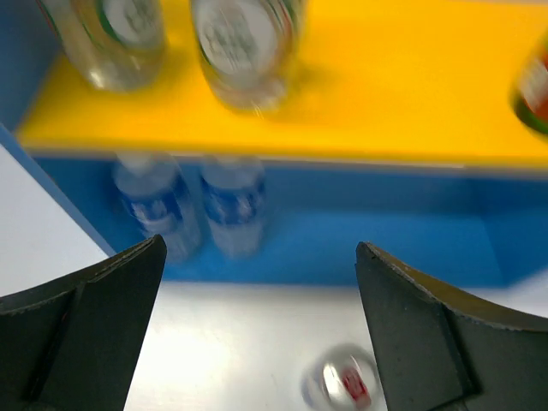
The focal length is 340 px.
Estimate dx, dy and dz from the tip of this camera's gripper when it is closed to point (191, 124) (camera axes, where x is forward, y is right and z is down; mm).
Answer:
(67, -47, -71)

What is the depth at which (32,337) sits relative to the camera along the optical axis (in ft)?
0.226

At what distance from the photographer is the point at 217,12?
0.167 metres

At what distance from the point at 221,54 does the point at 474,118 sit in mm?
180

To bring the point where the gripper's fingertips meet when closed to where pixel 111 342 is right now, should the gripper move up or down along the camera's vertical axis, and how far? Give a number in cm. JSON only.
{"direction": "down", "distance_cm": 2.4}

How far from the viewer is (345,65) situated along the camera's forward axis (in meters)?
0.254

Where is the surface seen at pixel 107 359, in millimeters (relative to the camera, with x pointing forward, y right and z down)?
(100, -50, 45)

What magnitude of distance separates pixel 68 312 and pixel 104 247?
0.276 m

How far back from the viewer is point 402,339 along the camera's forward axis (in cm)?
9.7

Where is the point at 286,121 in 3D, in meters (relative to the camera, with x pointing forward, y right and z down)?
(0.223, 0.009, -0.057)

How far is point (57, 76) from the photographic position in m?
0.226

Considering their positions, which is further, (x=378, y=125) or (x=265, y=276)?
(x=265, y=276)

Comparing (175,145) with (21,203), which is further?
(21,203)

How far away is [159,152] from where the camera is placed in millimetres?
214

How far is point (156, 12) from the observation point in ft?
0.641

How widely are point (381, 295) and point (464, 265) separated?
421mm

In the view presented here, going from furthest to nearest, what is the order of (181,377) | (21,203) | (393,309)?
1. (21,203)
2. (181,377)
3. (393,309)

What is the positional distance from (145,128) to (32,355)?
0.168 meters

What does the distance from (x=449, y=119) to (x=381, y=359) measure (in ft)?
0.608

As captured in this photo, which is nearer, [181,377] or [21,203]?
[181,377]

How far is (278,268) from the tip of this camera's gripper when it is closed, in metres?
0.305

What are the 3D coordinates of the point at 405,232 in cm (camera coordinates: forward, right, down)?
(48.7, 19.3, 3.6)

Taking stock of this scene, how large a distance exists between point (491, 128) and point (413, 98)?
57mm

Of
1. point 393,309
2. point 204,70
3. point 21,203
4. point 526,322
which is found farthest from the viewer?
point 21,203

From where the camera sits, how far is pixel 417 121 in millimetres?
230

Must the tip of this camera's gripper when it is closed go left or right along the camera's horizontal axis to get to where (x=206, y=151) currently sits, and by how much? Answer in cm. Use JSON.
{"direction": "left", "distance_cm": 3.6}

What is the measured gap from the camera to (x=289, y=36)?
0.596 feet
